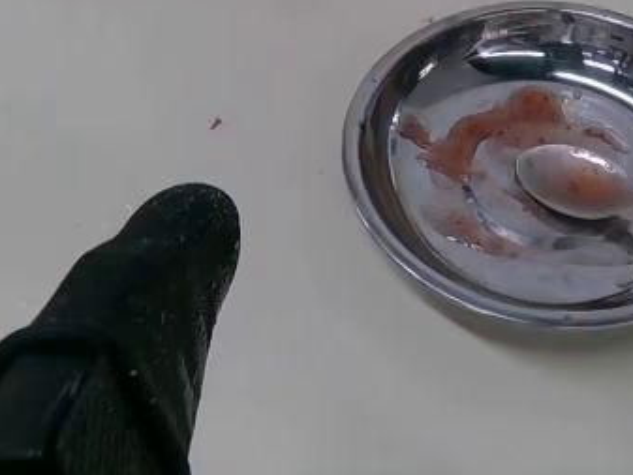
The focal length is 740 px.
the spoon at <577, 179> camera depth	25.1 cm.
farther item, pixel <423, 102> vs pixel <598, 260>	Pixel <423, 102>.
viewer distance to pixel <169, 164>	28.5 cm.
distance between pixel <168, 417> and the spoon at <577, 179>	20.9 cm.
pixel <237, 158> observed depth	28.3 cm.
